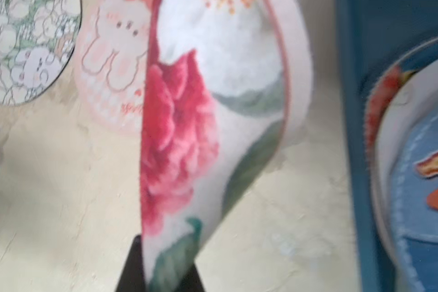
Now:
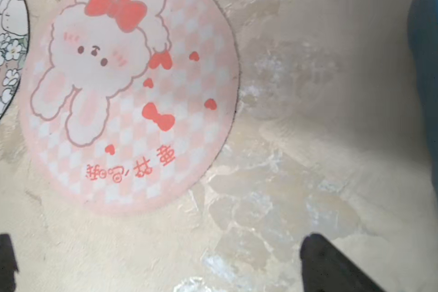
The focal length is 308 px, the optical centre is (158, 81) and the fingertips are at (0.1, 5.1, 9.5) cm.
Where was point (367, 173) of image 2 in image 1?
[314, 100]
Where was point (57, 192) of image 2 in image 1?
[100, 123]
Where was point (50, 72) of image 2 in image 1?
[96, 41]
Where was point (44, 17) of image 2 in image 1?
[92, 2]
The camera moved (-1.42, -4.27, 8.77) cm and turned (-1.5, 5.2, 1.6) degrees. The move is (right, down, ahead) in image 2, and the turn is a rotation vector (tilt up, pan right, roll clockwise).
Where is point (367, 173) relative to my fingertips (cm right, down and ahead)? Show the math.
In image 1: (314, 100)
Lens distortion: small
Corrected for the turn = (314, 100) rotated by (1.5, -5.2, -1.6) degrees = (281, 88)
Shift in x = 281 - 367 = -86 px
Pixels from centre = 281 - 158 = 123 px
Depth = (focal length * move right - pixels from centre * move ahead) / shift = (308 * (-1.42) - 123 * 8.77) / (-86) = (-437.36 - 1078.71) / (-86) = -1516.07 / (-86) = 17.6 cm
Right of the camera ~ 11.9 cm
Down from the camera ~ 4.9 cm
From the fingertips = (right, down, depth) - fingertips = (11.9, 4.9, 17.6) - (0.1, 5.1, 9.5) = (11.8, -0.2, 8.1) cm
Would closing now pinch that exact spot? no
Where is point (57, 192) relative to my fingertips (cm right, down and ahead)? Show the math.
In image 1: (100, 123)
Lens distortion: small
Corrected for the turn = (100, 123) rotated by (1.5, -5.2, -1.6) degrees = (72, 118)
Shift in y = 118 - 192 = -74 px
Pixels from centre = 118 - 81 = 37 px
Depth = (focal length * move down - pixels from centre * move ahead) / shift = (308 * (-4.27) - 37 * 8.77) / (-74) = (-1315.16 - 324.49) / (-74) = -1639.65 / (-74) = 22.2 cm
Right of the camera ~ -7.3 cm
Down from the camera ~ 7.5 cm
From the fingertips = (right, down, depth) - fingertips = (-7.3, 7.5, 22.2) - (0.1, 5.1, 9.5) = (-7.4, 2.4, 12.7) cm
Would closing now pinch that exact spot? no
